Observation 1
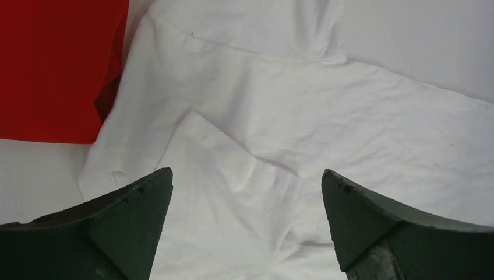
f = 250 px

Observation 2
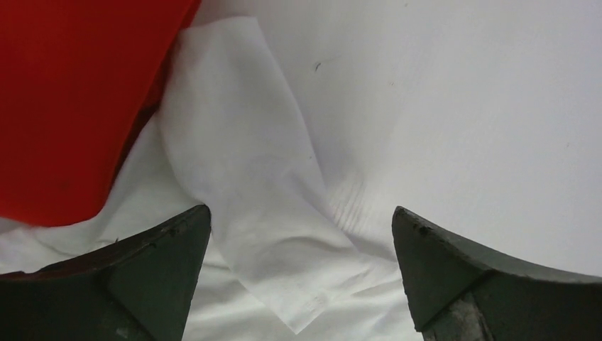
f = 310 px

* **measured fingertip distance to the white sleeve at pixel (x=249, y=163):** 3.3 cm.
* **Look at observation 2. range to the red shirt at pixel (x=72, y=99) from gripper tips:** 10.2 cm.
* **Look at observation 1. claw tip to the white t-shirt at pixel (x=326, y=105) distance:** 16.8 cm.
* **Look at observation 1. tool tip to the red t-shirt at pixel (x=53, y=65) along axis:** 8.8 cm.
